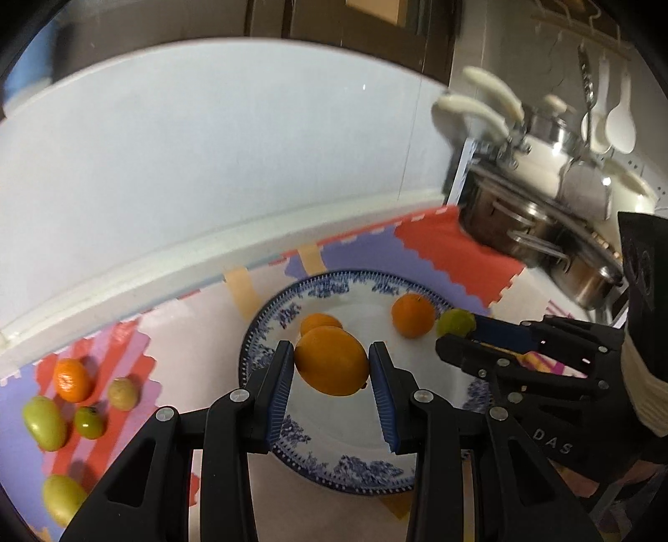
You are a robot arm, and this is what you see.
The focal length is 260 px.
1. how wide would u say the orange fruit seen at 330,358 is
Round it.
4cm
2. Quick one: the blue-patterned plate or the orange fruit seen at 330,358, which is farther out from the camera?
the blue-patterned plate
